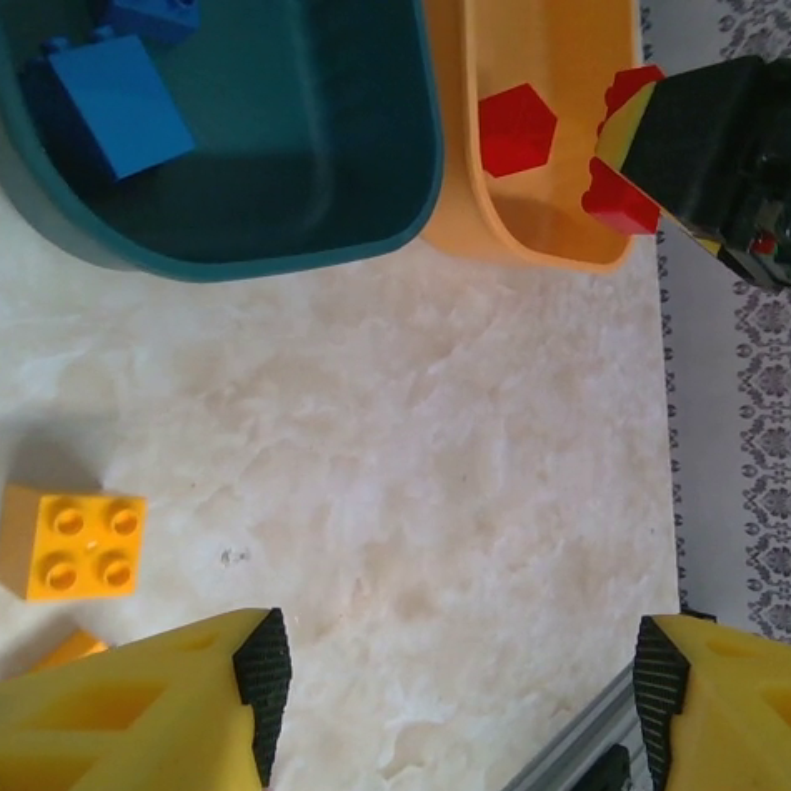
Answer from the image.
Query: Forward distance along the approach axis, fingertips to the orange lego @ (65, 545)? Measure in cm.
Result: roughly 8.7cm
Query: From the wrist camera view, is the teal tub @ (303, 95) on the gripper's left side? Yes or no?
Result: yes
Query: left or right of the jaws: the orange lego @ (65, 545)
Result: left
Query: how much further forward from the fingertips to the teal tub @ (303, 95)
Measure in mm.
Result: roughly 261mm
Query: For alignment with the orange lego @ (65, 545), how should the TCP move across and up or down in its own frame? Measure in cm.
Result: left: 12.0cm, then down: 5.2cm
